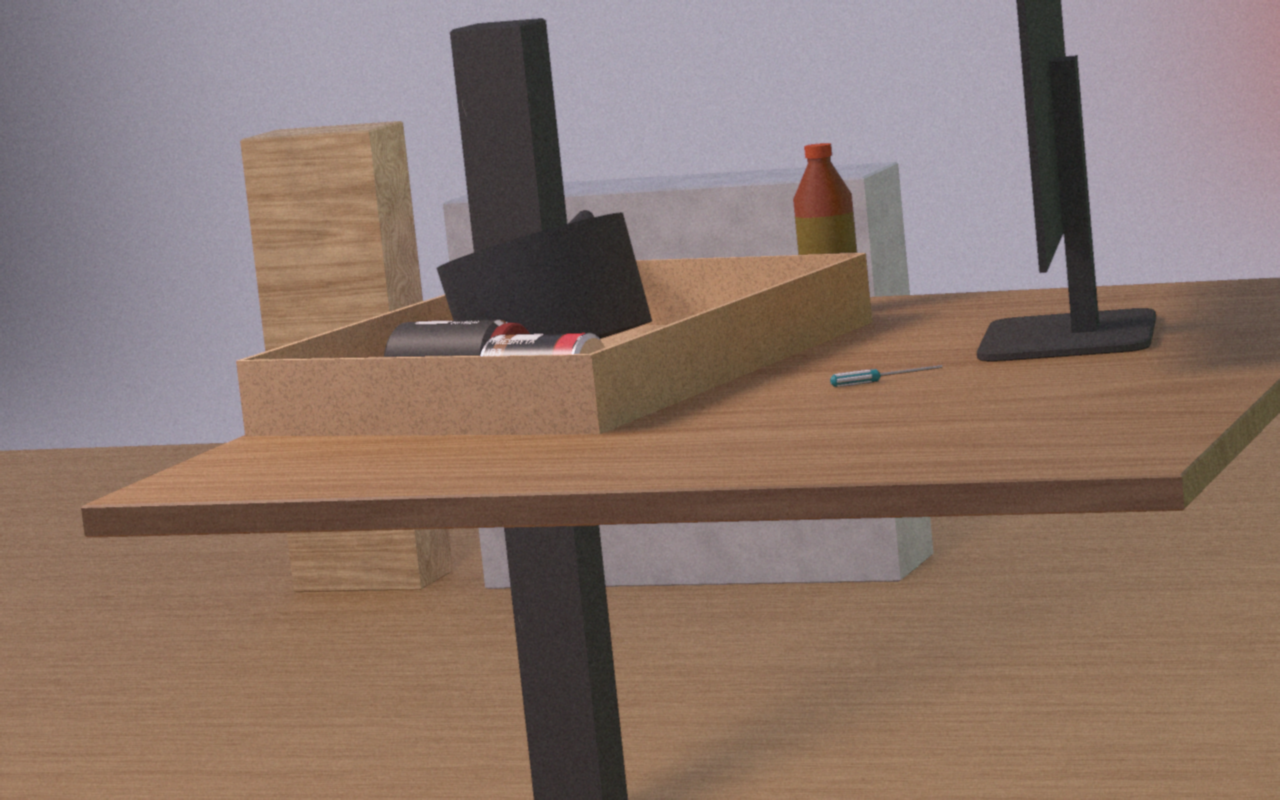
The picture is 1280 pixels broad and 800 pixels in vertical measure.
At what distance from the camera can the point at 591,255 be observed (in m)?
3.637

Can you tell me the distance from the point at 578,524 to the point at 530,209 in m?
2.009

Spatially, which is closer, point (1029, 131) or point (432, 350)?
point (1029, 131)

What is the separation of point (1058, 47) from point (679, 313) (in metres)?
0.531

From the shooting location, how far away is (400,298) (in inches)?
279.02

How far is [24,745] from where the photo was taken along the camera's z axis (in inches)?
244.47

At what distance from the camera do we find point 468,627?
22.185 ft

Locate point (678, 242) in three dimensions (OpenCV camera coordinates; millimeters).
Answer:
(72, -295, 6798)

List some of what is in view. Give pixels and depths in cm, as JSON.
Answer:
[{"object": "pot", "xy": [553, 280], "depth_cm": 362.0}]

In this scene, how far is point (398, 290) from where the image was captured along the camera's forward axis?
7.080 m

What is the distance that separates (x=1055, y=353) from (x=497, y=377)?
21.70 inches

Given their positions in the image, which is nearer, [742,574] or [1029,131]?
[1029,131]

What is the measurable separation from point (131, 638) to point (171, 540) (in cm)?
95.3

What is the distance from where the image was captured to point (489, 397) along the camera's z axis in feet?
11.204

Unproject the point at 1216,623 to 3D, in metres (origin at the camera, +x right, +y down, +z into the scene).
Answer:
(0.984, 0.382, 6.206)

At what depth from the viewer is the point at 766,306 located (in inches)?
144.22

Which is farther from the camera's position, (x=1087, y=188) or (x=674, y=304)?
(x=674, y=304)

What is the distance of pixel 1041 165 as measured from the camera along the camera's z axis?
337.9 cm
